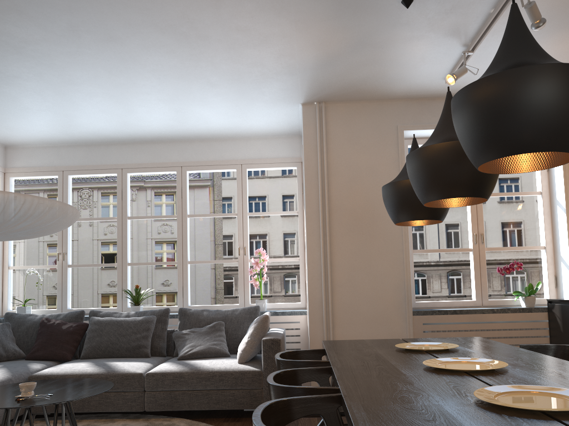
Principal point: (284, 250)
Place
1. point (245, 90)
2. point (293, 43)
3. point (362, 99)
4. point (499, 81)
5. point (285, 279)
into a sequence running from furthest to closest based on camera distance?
point (285, 279)
point (362, 99)
point (245, 90)
point (293, 43)
point (499, 81)

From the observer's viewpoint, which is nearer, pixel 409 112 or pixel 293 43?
pixel 293 43

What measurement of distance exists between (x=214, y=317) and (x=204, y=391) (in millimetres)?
1025

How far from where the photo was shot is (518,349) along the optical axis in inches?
106

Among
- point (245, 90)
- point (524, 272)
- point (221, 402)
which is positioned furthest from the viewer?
point (524, 272)

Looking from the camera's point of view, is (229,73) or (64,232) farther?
(64,232)

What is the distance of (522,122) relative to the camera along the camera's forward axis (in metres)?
1.37

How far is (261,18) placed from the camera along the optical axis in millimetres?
3168

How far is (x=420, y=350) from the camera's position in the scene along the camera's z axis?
8.98ft

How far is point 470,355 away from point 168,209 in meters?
61.1

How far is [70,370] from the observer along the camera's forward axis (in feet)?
13.3

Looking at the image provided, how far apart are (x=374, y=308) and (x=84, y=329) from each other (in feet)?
9.17

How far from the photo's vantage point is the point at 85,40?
3.38m

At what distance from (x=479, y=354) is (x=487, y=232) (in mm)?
50452

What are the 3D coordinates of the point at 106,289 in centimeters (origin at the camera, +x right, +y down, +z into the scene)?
(-2215, 491, 6111)

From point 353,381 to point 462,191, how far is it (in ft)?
2.99

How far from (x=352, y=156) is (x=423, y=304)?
5.11 feet

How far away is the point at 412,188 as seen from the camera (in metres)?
2.74

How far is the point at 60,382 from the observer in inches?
127

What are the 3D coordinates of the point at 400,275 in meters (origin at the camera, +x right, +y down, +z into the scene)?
(1.06, 0.24, 4.50)

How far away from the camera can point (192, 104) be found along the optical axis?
15.1 ft

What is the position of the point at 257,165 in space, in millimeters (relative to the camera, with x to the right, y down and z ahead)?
(-307, -961, 5590)

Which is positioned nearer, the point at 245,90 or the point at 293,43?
the point at 293,43
